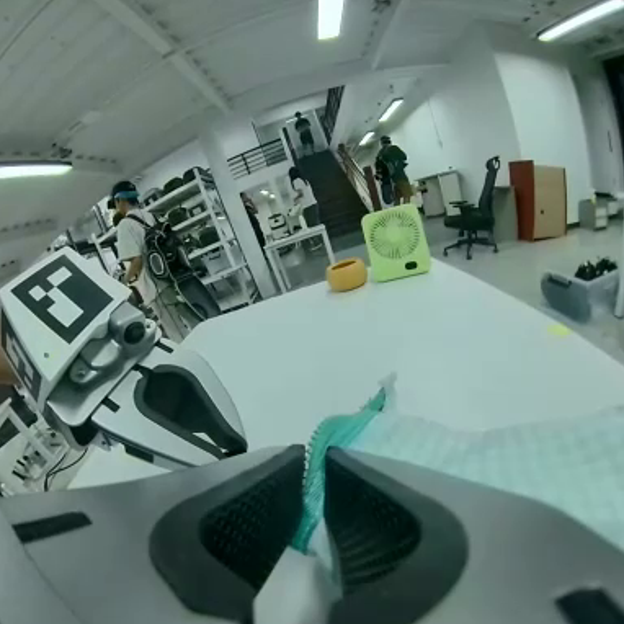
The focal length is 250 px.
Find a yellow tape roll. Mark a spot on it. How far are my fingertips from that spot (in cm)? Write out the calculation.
Where the fingertips would meet: pixel (300, 446), depth: about 10.7 cm
Yellow tape roll: pixel (347, 275), depth: about 55.2 cm
Forward = object depth - fingertip depth = 55.2 - 10.7 = 44.5 cm
Right of the fingertips: about 7.8 cm
Down from the fingertips: about -17.9 cm
Straight-line distance = sqrt(forward^2 + right^2 + down^2) = sqrt(44.5^2 + 7.8^2 + (-17.9)^2) = 48.6 cm
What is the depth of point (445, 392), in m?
0.225
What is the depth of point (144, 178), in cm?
474.4
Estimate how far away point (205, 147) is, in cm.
278.9
